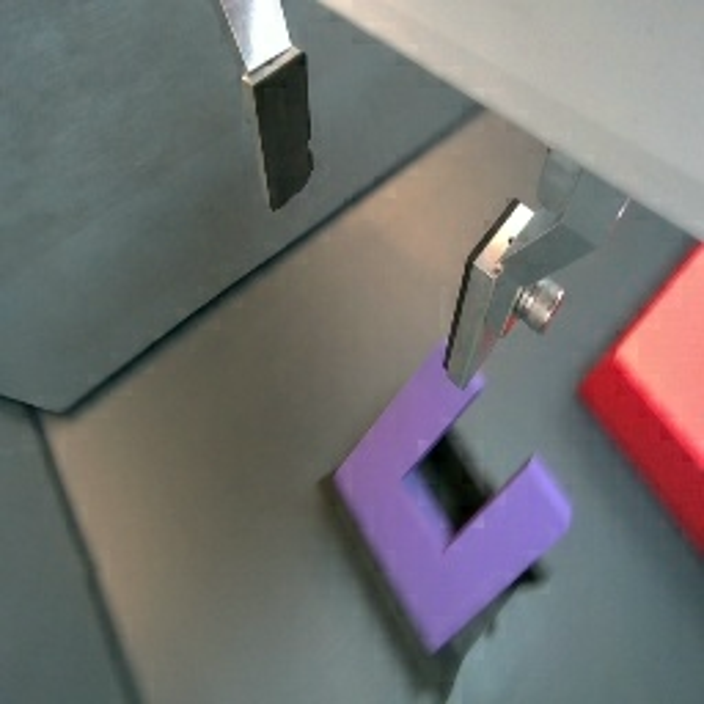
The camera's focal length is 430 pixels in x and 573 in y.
- Does the spot at x=213, y=119 or the spot at x=268, y=138 sit farther from the camera?
= spot at x=213, y=119
- i need the depth for the spot at x=70, y=416
[inches] Number only.
= 12.5
- Which one's further back, the spot at x=446, y=449 or the spot at x=339, y=394?
= spot at x=339, y=394
- Give the depth of the spot at x=78, y=356 relative to the camera. [inches] Number only.
= 12.2
- How much distance separates the camera from the spot at x=416, y=364, in inches? Number only.
= 13.7
- Taking depth into account, what's the distance between the spot at x=70, y=416 and the spot at x=268, y=138, in inches? Number only.
= 10.4
